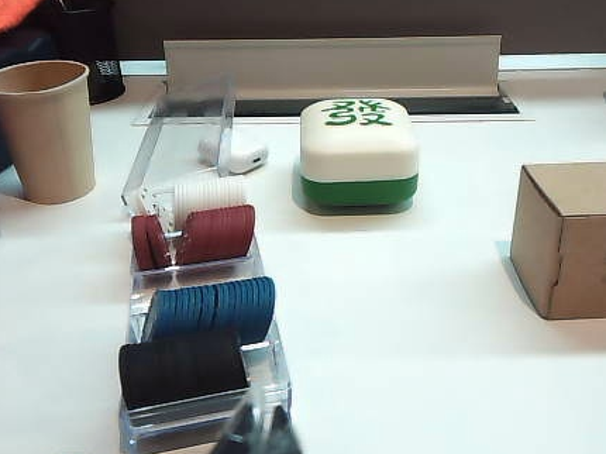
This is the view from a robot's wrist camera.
Prompt: How long is the paper cup in actual size?
Response: 109 millimeters

